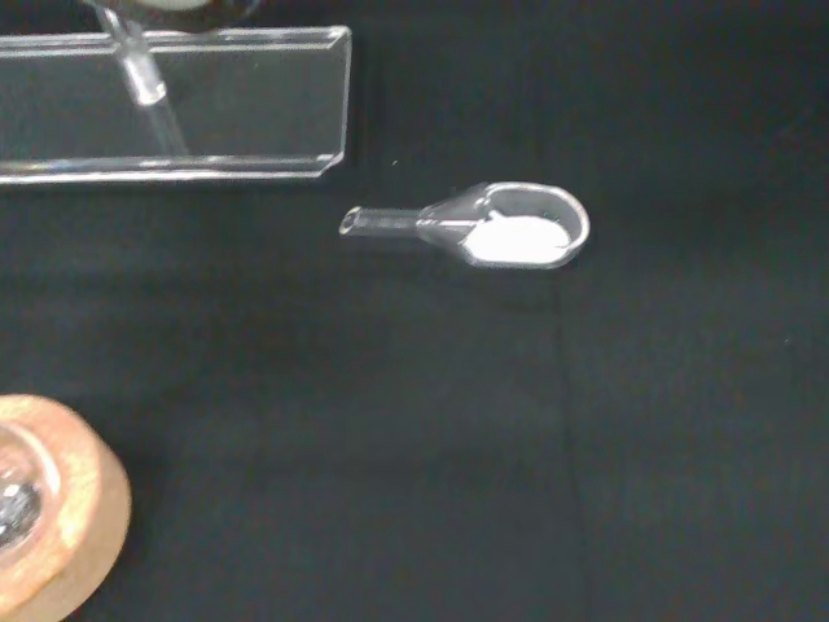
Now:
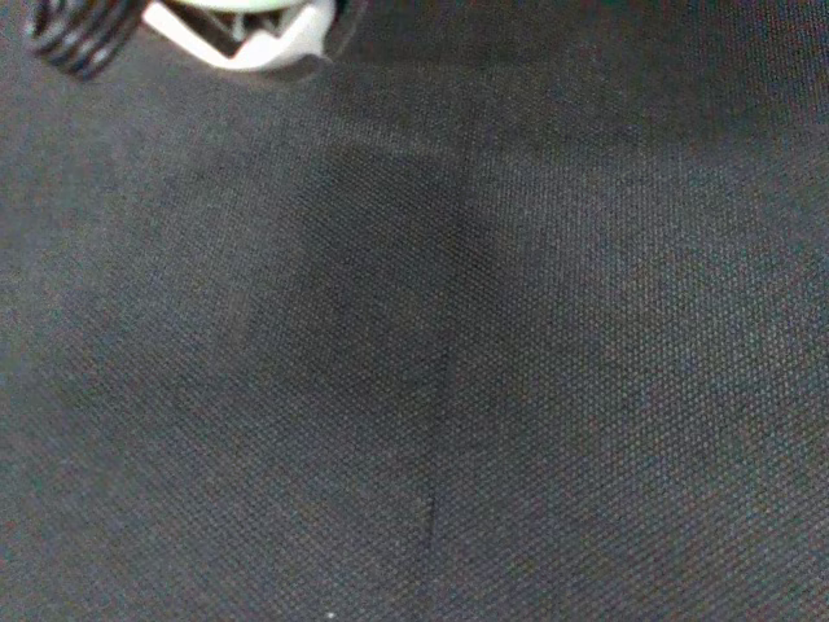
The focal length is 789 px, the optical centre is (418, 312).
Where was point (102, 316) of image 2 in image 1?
[426, 422]
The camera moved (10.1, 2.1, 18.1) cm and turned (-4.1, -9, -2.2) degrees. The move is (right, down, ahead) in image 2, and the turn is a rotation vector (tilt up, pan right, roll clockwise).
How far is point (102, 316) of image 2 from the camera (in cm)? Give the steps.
Match in image 1: (426, 422)
Lens distortion: small
Without the rotation = (426, 422) rotated by (4.1, 9, 2.2) degrees = (547, 369)
Disparity in x = 547 - 102 = 445 px
Pixels from centre = 547 - 418 = 129 px
Depth = (focal length * move right - pixels from centre * move ahead) / disparity = (789 * 10.1 - 129 * 18.1) / 445 = (7968.9 - 2334.9) / 445 = 5634 / 445 = 12.7 cm
